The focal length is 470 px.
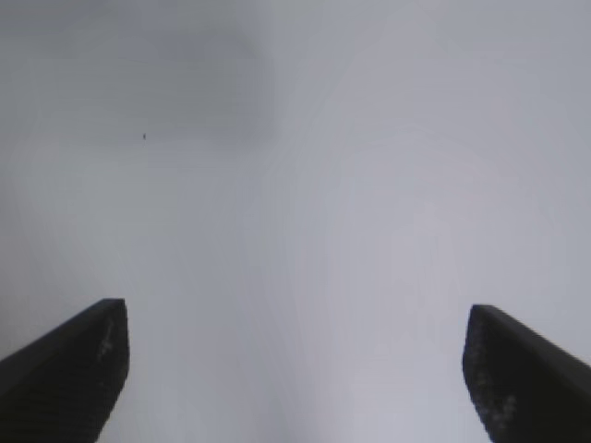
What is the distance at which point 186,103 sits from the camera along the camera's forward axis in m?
0.27

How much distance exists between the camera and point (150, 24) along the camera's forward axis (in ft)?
0.87

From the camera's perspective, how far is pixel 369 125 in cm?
27.9

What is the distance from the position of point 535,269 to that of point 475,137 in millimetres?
92

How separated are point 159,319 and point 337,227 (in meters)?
0.12

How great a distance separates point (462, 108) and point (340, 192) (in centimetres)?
8.6

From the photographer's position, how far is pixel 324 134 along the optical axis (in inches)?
10.98

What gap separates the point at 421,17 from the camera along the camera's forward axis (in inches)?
10.67

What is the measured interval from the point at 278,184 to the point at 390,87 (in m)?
0.09

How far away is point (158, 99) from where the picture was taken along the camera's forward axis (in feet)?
0.89

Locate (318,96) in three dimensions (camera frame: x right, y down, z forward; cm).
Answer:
(1.1, -6.7, 27.5)

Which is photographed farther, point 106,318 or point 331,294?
point 331,294

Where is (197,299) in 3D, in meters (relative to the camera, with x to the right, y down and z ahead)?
(-0.062, 0.054, 0.292)

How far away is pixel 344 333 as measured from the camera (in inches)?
11.82

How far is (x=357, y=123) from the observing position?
279mm

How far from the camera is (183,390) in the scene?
30.2 centimetres

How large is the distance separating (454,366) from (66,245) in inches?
9.93

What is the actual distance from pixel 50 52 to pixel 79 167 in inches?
2.56

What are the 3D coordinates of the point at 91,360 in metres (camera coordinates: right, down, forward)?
(-0.044, 0.032, 0.101)

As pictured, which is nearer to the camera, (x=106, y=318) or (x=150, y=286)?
(x=106, y=318)
